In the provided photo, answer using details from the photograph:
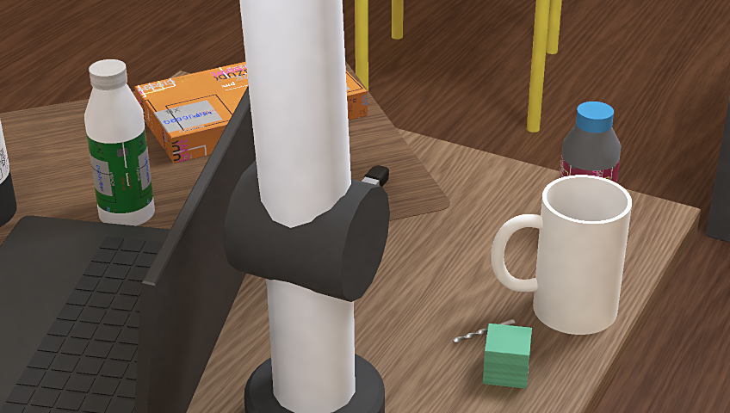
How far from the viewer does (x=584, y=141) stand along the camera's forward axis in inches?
41.00

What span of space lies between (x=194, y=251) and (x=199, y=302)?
0.066 meters

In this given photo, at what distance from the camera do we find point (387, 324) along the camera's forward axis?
98.2 cm

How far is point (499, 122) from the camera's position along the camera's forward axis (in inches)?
108.31

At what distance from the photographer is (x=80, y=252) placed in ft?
3.423

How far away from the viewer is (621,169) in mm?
2586

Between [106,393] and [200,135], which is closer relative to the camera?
[106,393]

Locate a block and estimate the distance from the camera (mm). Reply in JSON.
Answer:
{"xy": [507, 355], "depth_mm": 905}

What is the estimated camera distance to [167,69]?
2.971 meters

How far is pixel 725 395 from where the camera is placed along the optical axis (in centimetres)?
201.9

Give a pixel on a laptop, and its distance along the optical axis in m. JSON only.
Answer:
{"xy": [97, 295], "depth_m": 0.993}

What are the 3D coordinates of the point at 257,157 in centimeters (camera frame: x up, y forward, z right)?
(2.9, 74.9, -6.4)

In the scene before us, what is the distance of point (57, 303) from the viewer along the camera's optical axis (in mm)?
987

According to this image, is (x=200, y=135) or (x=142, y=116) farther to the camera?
(x=200, y=135)

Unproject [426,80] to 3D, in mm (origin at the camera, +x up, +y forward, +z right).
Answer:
(292, 2916, 143)

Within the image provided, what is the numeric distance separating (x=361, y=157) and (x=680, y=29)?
213.2 centimetres

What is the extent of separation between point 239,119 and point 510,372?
0.269m

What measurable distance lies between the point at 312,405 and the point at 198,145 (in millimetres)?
409
